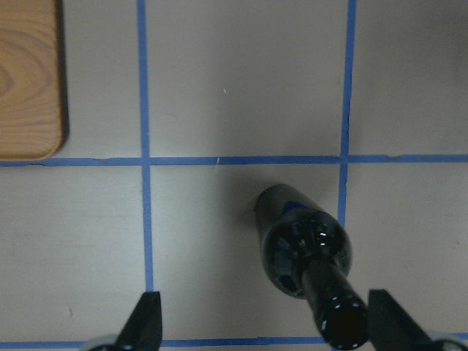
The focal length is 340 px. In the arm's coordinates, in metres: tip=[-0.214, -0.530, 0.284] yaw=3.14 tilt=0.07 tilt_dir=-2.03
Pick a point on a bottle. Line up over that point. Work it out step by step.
Bottle: at (306, 254)
Going straight down, the gripper lands at: (240, 208)
Gap right in the image ≈ 0.044 m
Gap up in the image ≈ -0.009 m
Image right, in the arm's axes = (cos(yaw), sin(yaw)) = (cos(3.14), sin(3.14)) = (-1.000, 0.002)
Image up, in the arm's axes = (-sin(yaw), cos(yaw)) = (-0.002, -1.000)
Move = gap right × image right + gap up × image up = 0.044 × (-1.000, 0.002) + (-0.009) × (-0.002, -1.000) = (-0.044, 0.009) m
New position = tip + move = (-0.214, -0.530) + (-0.044, 0.009) = (-0.258, -0.521) m
Length of the move = √((-0.044)² + 0.009²) = 0.045 m
Already lined up (within 0.02 m)? 0.045 ≥ 0.02, so no
